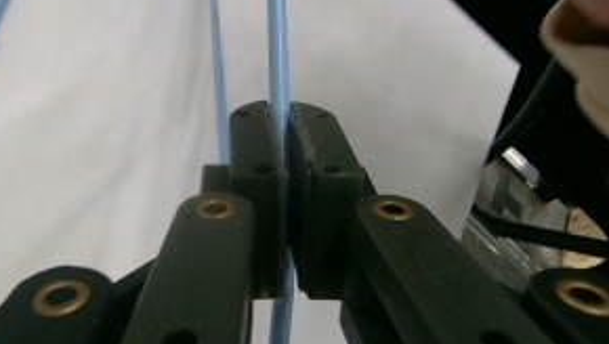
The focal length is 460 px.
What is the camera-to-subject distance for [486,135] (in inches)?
14.50

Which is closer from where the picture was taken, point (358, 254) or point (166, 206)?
point (358, 254)

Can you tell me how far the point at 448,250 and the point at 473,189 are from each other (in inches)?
10.68

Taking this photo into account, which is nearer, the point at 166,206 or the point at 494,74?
the point at 166,206

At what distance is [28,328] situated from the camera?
0.173 feet

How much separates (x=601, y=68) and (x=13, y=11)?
265 mm

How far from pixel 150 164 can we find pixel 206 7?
11.7 centimetres

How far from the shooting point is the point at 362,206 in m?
0.083

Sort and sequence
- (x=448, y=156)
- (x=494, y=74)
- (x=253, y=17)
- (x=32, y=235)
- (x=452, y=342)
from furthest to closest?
(x=494, y=74)
(x=448, y=156)
(x=253, y=17)
(x=32, y=235)
(x=452, y=342)

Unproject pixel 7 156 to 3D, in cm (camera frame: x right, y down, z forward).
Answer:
(-11.8, -0.6, 16.7)

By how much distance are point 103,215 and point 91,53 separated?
8.4 cm

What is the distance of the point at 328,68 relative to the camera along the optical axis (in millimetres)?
304

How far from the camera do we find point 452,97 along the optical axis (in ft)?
1.201

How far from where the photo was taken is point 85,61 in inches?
8.10

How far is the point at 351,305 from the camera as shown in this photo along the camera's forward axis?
87 millimetres

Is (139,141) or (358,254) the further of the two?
(139,141)

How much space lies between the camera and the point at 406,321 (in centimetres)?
6.3

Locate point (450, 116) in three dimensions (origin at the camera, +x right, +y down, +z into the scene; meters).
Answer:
(0.107, -0.041, 0.354)

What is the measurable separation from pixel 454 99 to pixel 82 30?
0.890 ft

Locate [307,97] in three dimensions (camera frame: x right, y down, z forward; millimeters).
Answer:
(1, -45, 280)

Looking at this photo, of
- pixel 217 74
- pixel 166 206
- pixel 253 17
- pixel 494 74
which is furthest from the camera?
pixel 494 74

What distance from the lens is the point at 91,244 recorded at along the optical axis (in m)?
0.171
